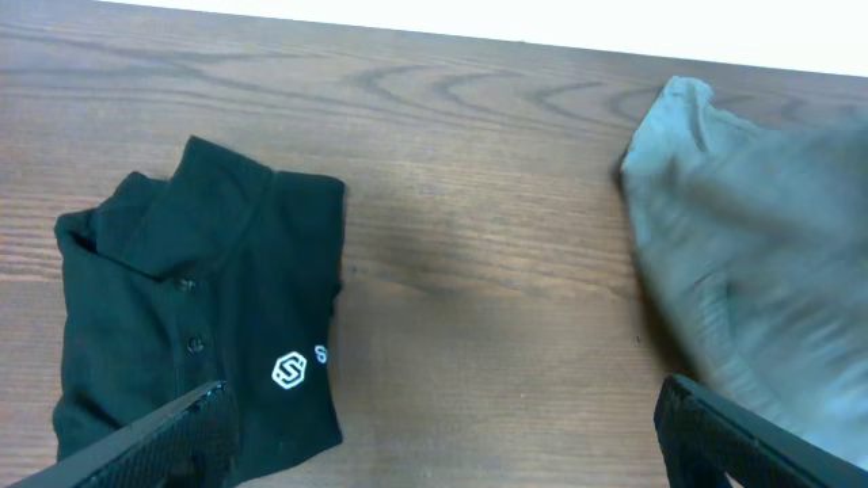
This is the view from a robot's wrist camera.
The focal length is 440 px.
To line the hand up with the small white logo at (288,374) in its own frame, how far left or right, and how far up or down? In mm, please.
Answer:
97 mm left; 131 mm down
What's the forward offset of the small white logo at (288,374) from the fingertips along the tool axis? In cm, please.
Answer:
15.1 cm
